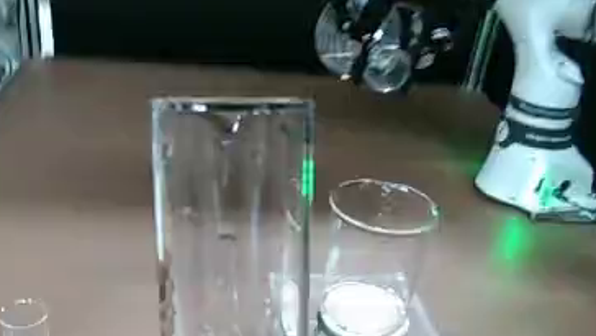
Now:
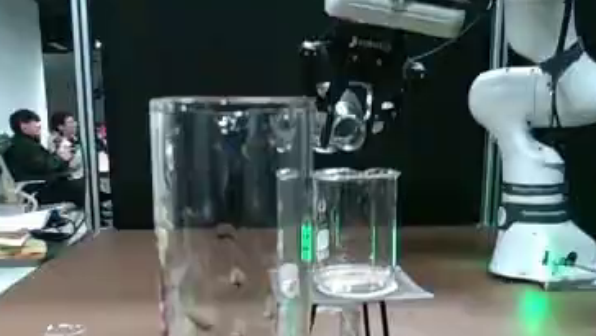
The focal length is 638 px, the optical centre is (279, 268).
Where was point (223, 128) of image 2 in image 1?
moved
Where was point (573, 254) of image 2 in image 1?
[567, 183]
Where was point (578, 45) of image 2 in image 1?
out of view
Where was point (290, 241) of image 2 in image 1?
moved
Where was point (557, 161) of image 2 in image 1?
[576, 80]
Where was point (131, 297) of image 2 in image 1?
[87, 201]
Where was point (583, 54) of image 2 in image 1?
out of view
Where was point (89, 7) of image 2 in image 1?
out of view
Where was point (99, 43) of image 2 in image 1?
out of view
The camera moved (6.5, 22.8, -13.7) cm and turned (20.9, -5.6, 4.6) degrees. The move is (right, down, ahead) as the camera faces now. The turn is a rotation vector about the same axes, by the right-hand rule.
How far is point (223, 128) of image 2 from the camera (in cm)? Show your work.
Match in image 1: it moved, so can't triangulate
Estimated depth ≈ 10.8 cm
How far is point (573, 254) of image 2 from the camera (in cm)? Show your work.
Match in image 1: (567, 183)
Lens distortion: small
Without the rotation = (567, 183) rotated by (-20.9, 5.6, -4.6) degrees = (652, 393)
Disparity in y = 393 − 254 = 139 px
Pixels from centre = 393 − 268 = 125 px
Depth = (focal length × move down − pixels from centre × move ahead) ÷ disparity = (638 × 22.8 − 125 × (-13.7)) ÷ 139 = (14546.4 − (-1712.5)) ÷ 139 = 16258.9 ÷ 139 = 117.0 cm
